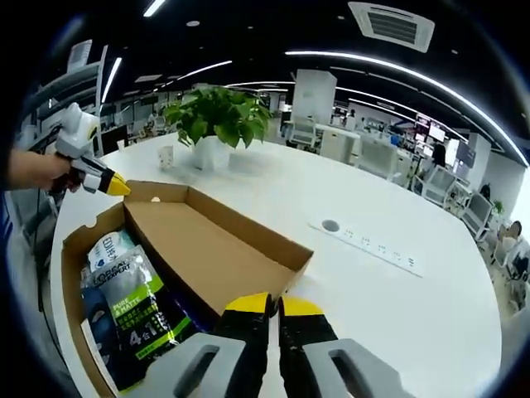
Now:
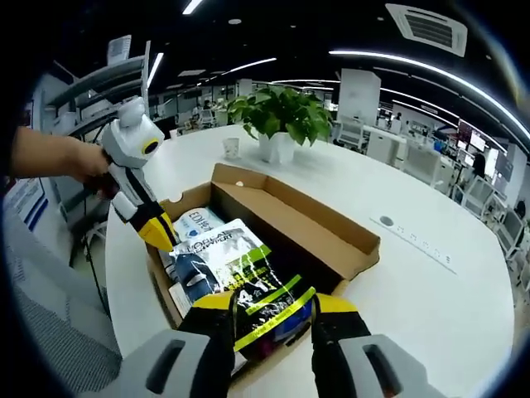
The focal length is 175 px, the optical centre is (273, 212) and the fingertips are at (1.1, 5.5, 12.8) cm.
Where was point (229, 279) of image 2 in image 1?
[123, 317]
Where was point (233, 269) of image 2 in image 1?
[126, 307]
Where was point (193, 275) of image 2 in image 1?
[95, 311]
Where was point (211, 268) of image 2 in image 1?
[109, 304]
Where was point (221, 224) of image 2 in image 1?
[126, 251]
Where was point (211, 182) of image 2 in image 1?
[123, 203]
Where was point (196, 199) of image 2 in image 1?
[110, 222]
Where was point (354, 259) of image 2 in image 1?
[277, 278]
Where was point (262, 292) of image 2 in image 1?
[150, 335]
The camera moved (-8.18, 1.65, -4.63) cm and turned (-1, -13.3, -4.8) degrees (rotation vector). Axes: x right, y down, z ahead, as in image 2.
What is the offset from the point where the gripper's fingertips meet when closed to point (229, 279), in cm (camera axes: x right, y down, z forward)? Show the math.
Same point in image 1: (123, 317)
Lens distortion: too large to triangulate
Depth ≈ 18.0 cm
Right of the camera ≈ -4.9 cm
Down from the camera ≈ 7.4 cm
From the fingertips = (right, down, depth) - fingertips = (-4.9, 7.4, 18.0) - (1.1, 5.5, 12.8) = (-6.0, 1.9, 5.2) cm
Between the fingers? no
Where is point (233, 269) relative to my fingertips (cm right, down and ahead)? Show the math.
Same point in image 1: (126, 307)
Lens distortion: too large to triangulate
Depth ≈ 19.1 cm
Right of the camera ≈ -4.7 cm
Down from the camera ≈ 6.6 cm
From the fingertips = (right, down, depth) - fingertips = (-4.7, 6.6, 19.1) - (1.1, 5.5, 12.8) = (-5.8, 1.1, 6.3) cm
Between the fingers? no
